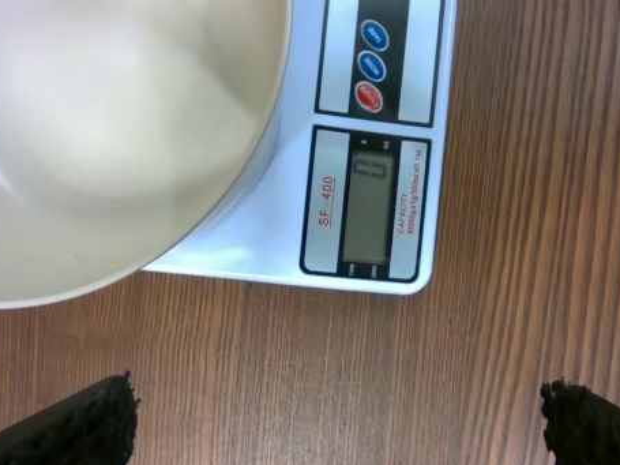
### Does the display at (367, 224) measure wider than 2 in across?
No.

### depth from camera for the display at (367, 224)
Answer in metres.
About 0.204 m.

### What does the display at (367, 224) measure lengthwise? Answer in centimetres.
About 5.1 cm.

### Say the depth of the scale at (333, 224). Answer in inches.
About 8.0 in.

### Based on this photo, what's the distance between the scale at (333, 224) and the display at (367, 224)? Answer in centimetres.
About 1.6 cm.

